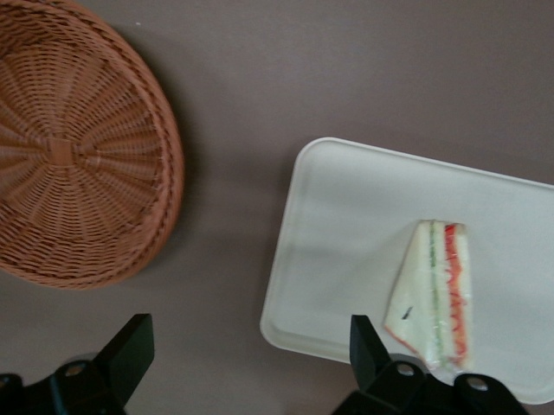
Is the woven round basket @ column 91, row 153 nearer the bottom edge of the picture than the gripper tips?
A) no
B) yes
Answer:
A) no
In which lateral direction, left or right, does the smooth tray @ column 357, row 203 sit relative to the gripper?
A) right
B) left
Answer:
A) right
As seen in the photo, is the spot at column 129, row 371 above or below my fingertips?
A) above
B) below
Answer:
B) below
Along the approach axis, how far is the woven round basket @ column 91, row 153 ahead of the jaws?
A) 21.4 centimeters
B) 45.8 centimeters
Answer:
A) 21.4 centimeters
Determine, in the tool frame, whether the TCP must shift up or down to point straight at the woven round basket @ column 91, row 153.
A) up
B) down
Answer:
A) up
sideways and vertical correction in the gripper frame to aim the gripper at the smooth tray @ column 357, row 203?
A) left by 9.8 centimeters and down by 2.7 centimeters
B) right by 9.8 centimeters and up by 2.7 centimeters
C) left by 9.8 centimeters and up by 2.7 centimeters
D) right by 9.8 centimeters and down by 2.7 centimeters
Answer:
B) right by 9.8 centimeters and up by 2.7 centimeters
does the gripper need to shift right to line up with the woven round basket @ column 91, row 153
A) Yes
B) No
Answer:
B) No
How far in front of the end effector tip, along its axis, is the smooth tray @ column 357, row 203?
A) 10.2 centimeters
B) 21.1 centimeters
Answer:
B) 21.1 centimeters
